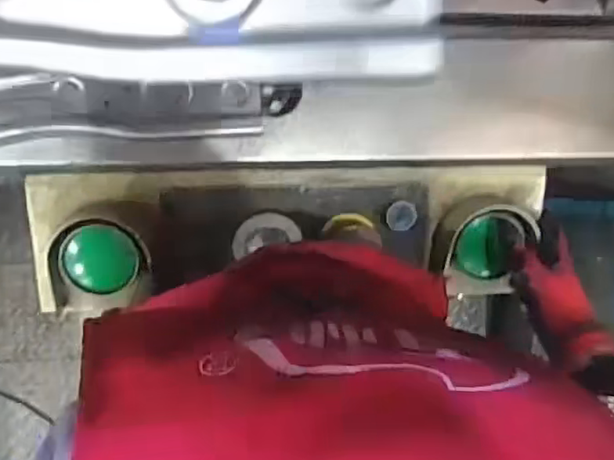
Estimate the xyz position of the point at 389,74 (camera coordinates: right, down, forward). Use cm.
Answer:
(3.2, -6.0, 23.5)

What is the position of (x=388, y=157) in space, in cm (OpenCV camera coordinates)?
(7.8, -7.0, 58.2)

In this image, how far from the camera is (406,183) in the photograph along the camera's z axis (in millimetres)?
584

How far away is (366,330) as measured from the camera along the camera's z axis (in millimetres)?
298

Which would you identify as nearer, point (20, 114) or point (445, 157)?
point (20, 114)

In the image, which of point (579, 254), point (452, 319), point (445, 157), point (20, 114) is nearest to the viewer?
point (20, 114)

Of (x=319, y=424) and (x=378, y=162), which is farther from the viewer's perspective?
(x=378, y=162)

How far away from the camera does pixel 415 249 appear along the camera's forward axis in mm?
602

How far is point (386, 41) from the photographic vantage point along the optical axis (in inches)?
9.03

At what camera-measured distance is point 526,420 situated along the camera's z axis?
0.245 m

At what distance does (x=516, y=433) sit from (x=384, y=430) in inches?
2.20

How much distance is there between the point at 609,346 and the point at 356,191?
0.828 feet

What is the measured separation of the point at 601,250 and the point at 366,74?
1.498m

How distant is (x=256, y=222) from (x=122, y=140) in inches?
5.67

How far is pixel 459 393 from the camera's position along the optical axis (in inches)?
9.55

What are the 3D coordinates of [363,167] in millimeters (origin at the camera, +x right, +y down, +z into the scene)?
(55, -60, 584)

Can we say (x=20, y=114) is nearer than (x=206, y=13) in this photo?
No

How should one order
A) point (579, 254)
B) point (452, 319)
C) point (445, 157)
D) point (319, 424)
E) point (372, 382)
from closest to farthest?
1. point (319, 424)
2. point (372, 382)
3. point (445, 157)
4. point (452, 319)
5. point (579, 254)

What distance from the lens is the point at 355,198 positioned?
58.5 cm

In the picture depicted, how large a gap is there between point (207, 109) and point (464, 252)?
293 mm

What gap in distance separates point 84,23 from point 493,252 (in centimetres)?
46.5

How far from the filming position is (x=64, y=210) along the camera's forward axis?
0.550 m

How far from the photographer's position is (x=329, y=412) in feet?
0.730
